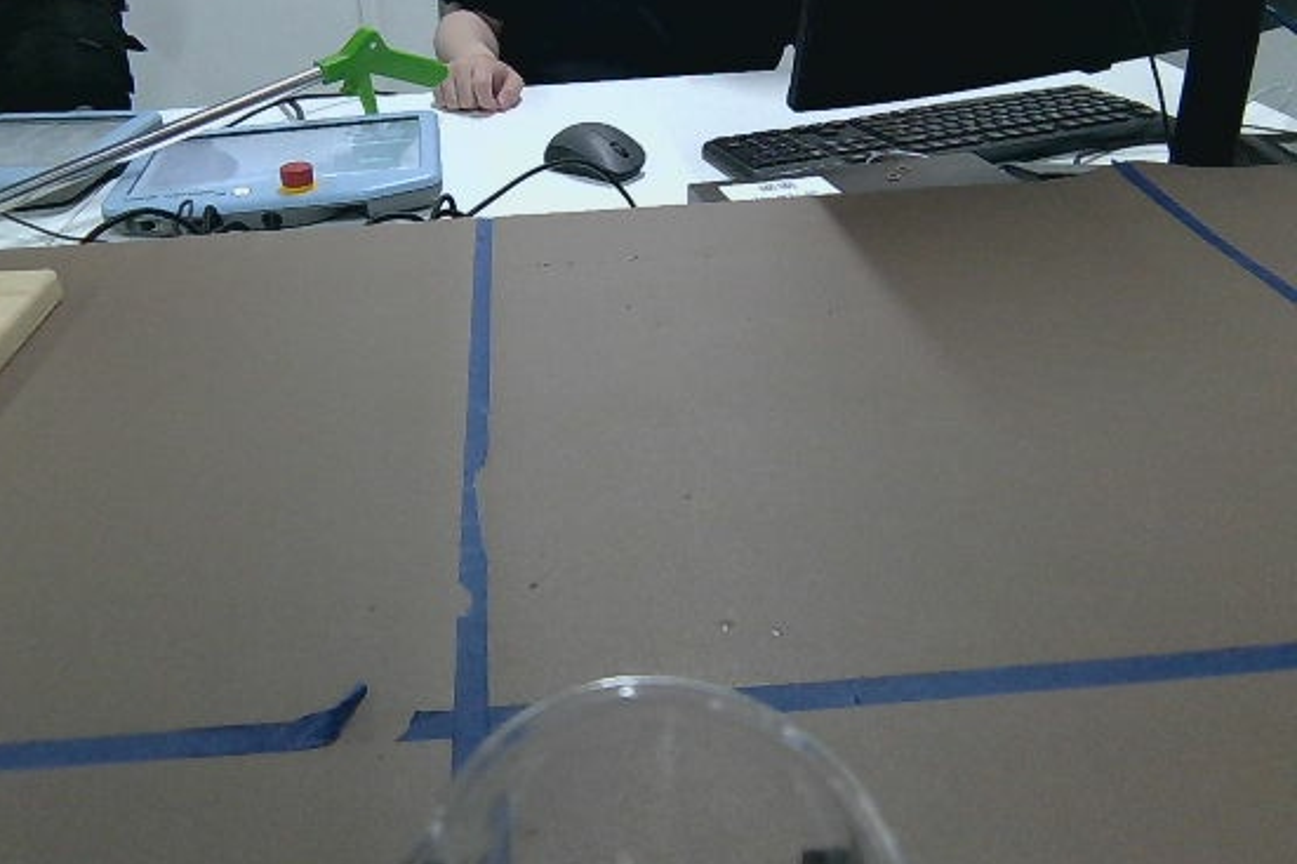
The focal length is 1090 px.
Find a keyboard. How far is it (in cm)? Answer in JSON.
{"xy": [1065, 118], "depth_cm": 105.8}
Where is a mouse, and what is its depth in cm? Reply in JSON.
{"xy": [594, 142], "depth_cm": 102.8}
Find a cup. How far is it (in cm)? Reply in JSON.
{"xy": [634, 778], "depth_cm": 29.4}
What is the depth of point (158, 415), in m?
0.48
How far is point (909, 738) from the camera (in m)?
0.31
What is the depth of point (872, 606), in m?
0.36
